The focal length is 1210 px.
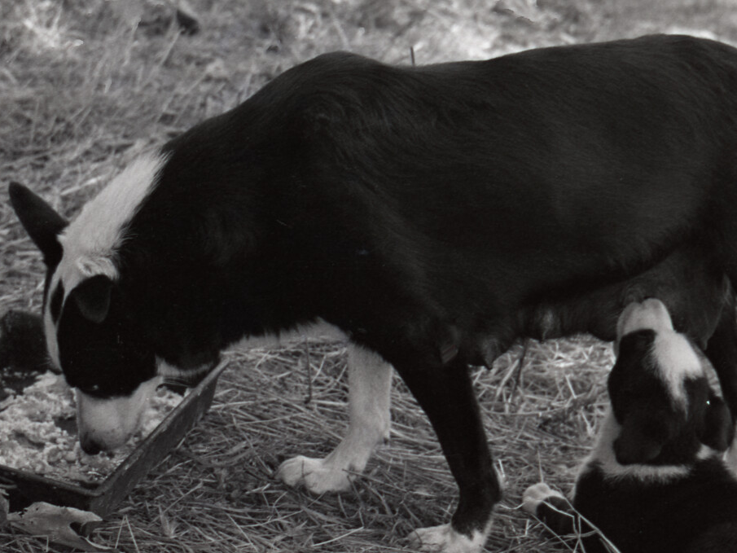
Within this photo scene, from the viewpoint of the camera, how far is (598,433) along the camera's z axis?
3.50 metres

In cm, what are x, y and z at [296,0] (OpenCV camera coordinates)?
(-39, -150, 656)

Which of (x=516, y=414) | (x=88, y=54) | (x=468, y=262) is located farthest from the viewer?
(x=88, y=54)

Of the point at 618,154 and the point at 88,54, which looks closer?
the point at 618,154

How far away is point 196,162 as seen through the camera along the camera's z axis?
10.1 feet

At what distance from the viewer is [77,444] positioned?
358 cm

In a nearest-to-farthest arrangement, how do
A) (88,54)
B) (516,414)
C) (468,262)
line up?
(468,262) → (516,414) → (88,54)

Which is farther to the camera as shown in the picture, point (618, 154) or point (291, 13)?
point (291, 13)

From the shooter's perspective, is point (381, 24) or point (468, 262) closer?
point (468, 262)

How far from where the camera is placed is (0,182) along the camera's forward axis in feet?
16.1

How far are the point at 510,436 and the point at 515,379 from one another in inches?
13.5

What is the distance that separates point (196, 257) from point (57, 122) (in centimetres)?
256

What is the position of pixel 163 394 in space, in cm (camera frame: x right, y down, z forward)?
(-65, 38, 388)

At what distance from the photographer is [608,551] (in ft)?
10.6

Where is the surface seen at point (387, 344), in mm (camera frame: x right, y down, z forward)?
(48, 172, 3076)

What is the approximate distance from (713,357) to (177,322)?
1710mm

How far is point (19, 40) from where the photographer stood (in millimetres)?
5892

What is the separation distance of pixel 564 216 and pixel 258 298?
32.3 inches

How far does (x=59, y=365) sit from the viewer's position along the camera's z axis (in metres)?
3.23

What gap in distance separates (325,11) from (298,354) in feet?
9.19

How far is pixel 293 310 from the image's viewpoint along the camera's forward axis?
10.2ft

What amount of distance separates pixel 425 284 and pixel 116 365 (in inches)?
33.5

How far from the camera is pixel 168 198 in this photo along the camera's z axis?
10.00ft
